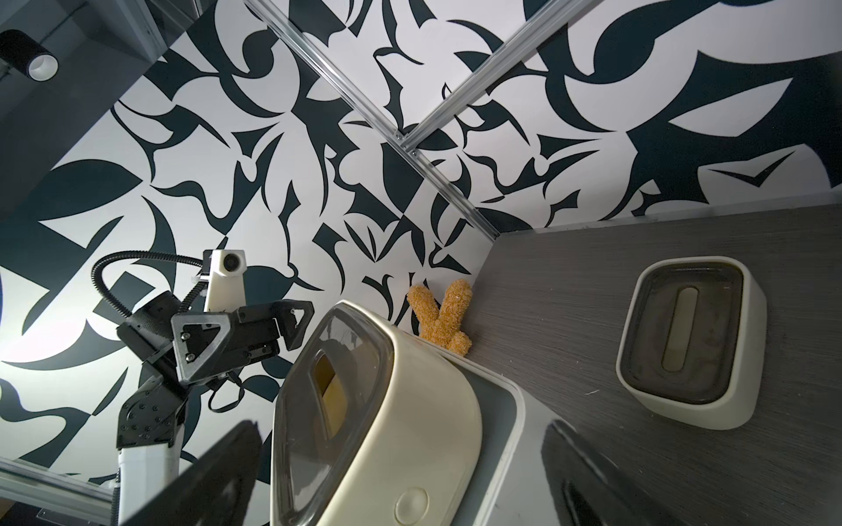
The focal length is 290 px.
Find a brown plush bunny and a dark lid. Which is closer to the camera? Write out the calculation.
Brown plush bunny: pixel (440, 324), depth ≈ 78.7 cm
Dark lid: pixel (676, 360), depth ≈ 36.9 cm
Depths: 36.9 < 78.7
Closer: dark lid
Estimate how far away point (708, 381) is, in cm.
33.5
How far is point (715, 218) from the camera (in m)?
0.49
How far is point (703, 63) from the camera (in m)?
0.38
